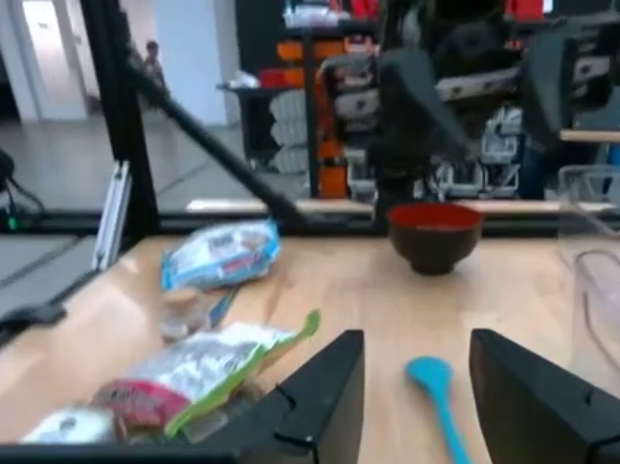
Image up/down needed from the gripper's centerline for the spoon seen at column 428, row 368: Down
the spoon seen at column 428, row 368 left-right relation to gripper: Right
